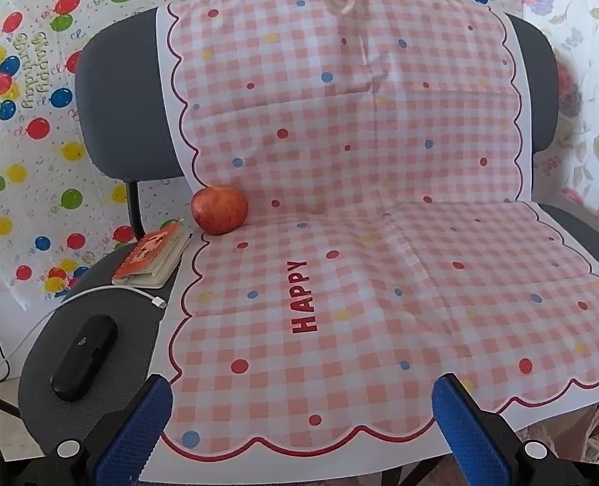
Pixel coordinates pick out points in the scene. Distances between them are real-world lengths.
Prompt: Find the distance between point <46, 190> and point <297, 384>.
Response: 62.8 cm

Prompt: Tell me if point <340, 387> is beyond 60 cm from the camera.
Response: no

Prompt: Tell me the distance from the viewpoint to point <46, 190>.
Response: 53.4 cm

